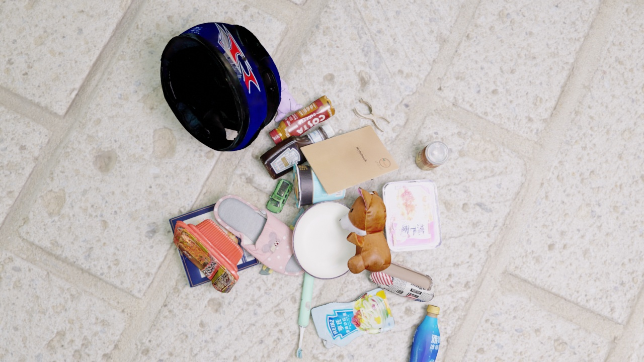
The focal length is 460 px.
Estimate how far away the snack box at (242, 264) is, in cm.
115.1
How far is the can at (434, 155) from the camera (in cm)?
114.5
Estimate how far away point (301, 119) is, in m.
1.151
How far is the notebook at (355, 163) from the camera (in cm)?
113.9
